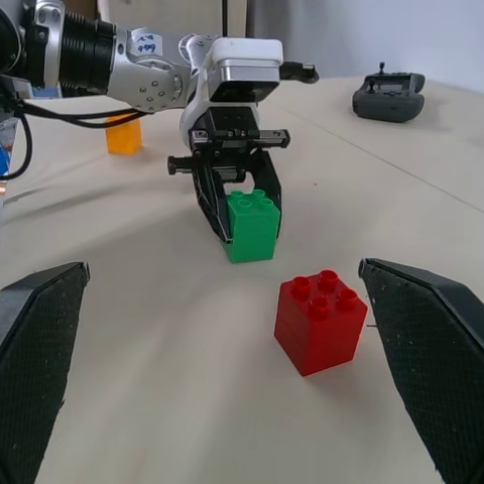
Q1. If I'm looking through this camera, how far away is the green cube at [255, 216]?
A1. ~25.8 cm.

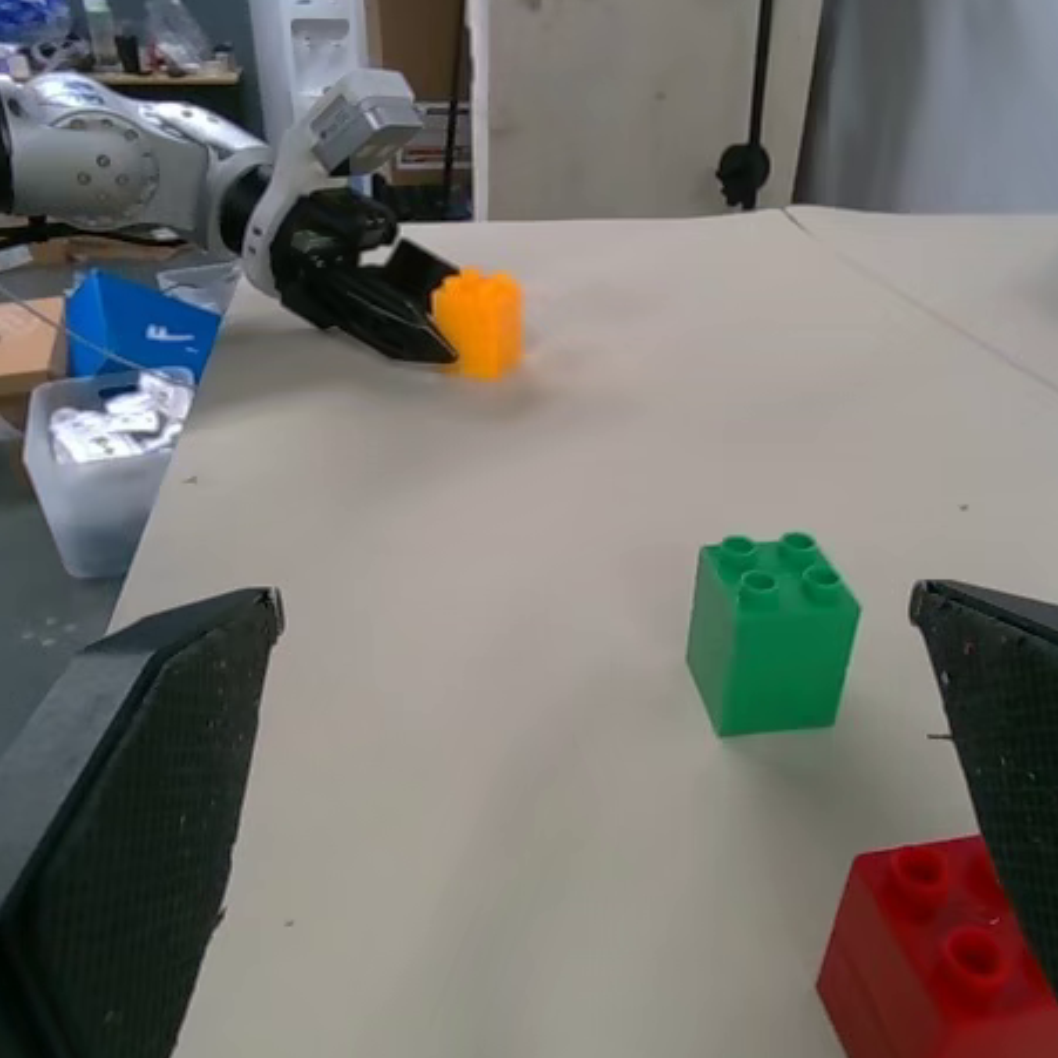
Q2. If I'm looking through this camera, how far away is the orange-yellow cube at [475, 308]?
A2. ~41.1 cm.

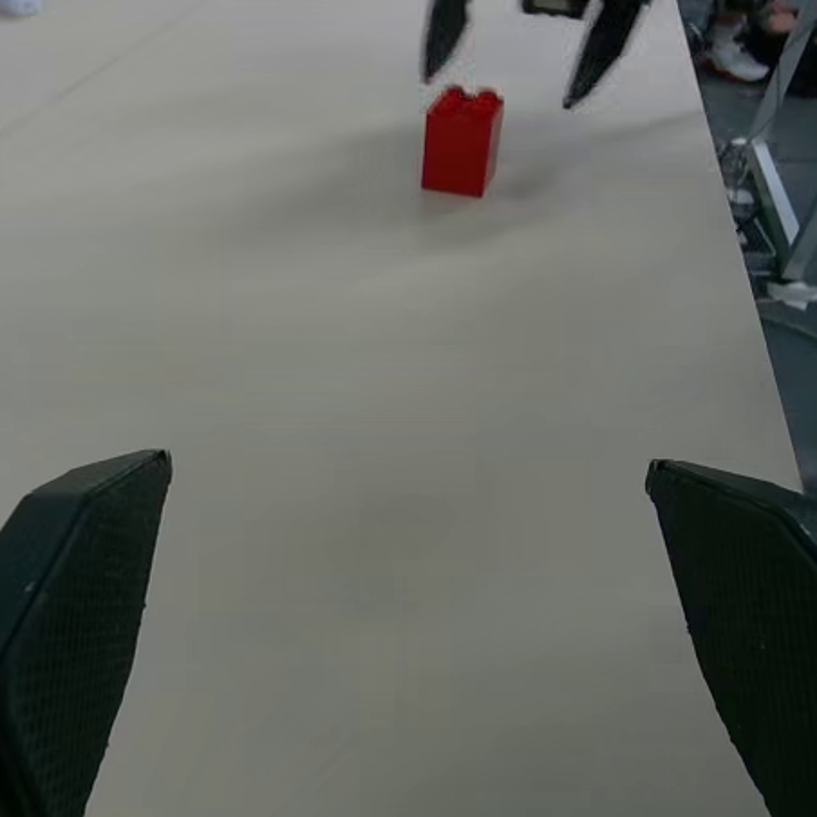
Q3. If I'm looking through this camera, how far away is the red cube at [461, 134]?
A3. ~32.7 cm.

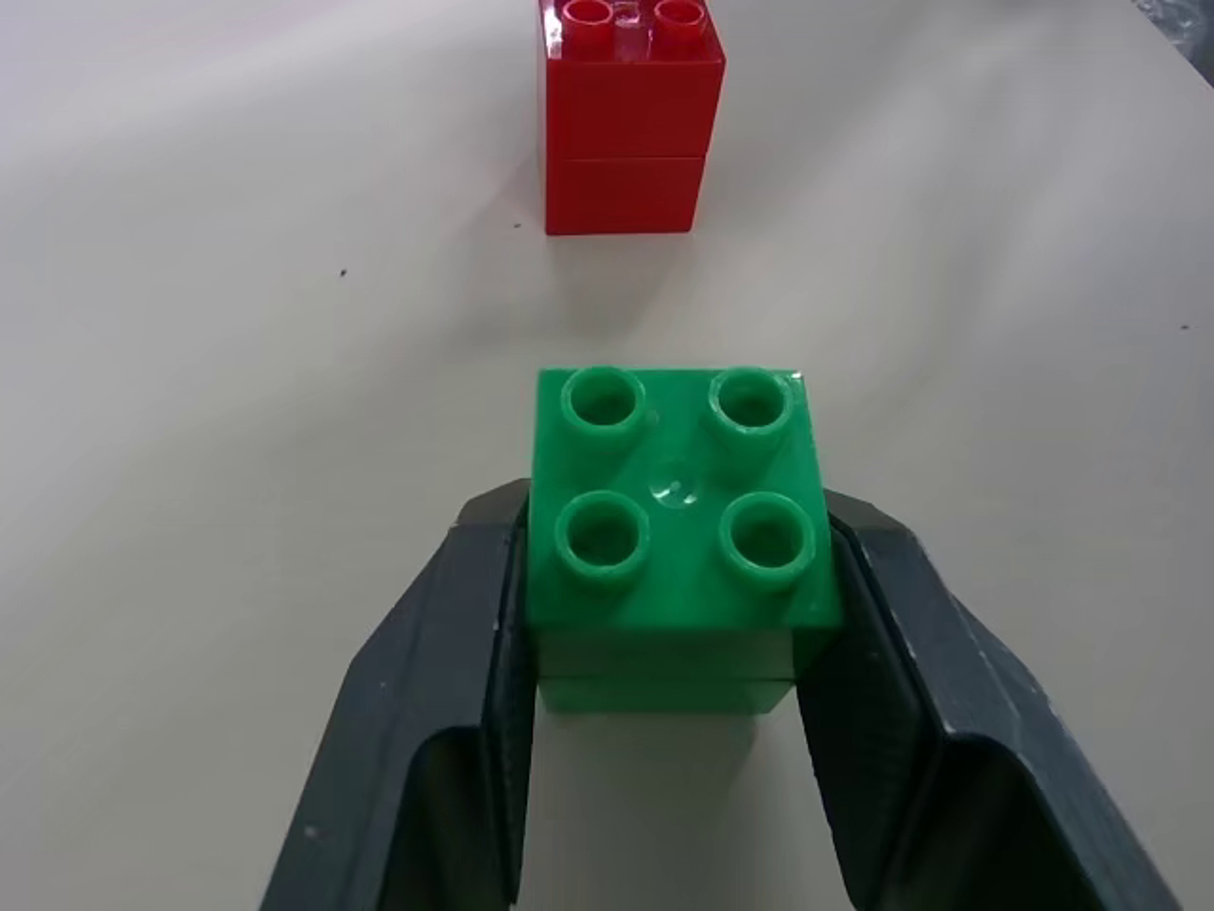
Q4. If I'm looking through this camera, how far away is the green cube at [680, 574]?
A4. ~7.2 cm.

